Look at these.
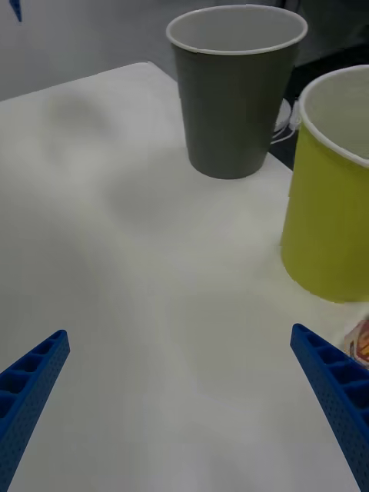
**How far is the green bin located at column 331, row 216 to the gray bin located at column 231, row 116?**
Somewhere around 24 cm.

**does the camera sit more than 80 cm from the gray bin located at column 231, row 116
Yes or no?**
No

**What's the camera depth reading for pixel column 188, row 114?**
About 50 cm from the camera.

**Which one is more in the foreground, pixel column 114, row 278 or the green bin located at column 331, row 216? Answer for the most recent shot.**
I'd say the green bin located at column 331, row 216.

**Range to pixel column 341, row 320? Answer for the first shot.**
Looks like 39 cm.

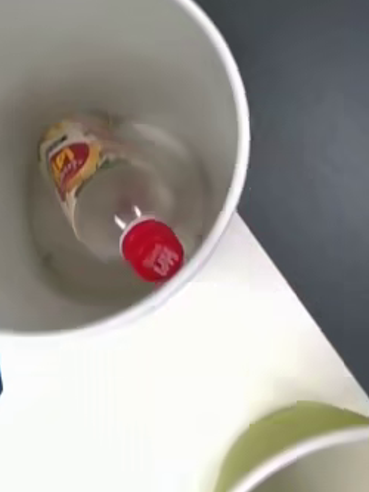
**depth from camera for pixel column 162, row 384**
Pixel column 162, row 384 sits about 50 cm away.

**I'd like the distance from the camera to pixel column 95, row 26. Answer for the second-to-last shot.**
The depth is 145 cm.

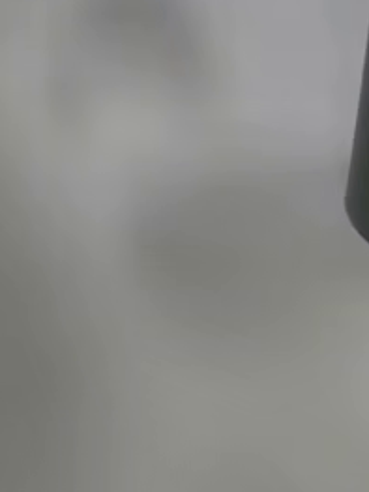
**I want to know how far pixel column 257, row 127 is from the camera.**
That's 75 cm.

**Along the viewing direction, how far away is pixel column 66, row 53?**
Depth: 84 cm.

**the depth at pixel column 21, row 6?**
About 91 cm.

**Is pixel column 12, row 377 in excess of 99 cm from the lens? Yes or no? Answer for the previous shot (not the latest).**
No

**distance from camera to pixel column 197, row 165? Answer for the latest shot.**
70 cm or so.

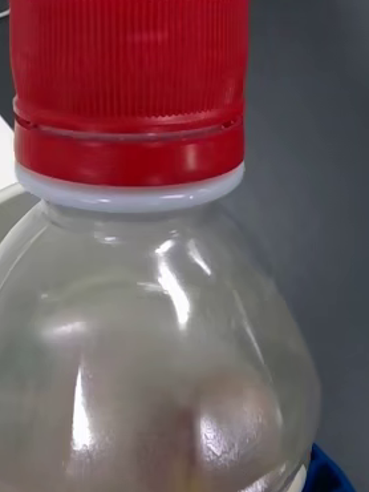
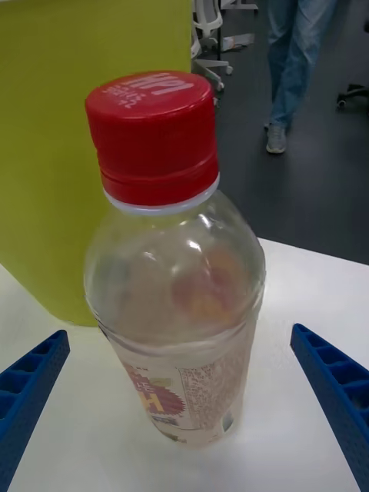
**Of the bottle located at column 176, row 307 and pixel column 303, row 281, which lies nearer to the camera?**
It looks like the bottle located at column 176, row 307 is nearer.

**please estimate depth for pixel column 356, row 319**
25 cm, roughly.

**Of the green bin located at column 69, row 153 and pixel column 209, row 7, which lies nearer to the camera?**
The nearer one is the green bin located at column 69, row 153.

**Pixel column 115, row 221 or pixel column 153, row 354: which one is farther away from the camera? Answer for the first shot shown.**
Looks like pixel column 115, row 221.

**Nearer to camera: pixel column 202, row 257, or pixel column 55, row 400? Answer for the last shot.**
Going with pixel column 202, row 257.

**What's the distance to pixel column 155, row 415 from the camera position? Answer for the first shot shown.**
Its depth is about 34 cm.

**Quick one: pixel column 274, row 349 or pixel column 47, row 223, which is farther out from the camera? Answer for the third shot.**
Pixel column 47, row 223 is farther.

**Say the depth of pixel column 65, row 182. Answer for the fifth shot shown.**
It's roughly 15 cm from the lens.

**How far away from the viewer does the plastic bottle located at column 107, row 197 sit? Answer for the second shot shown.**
Estimated at 37 cm.

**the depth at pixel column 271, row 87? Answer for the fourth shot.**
Somewhere near 136 cm.

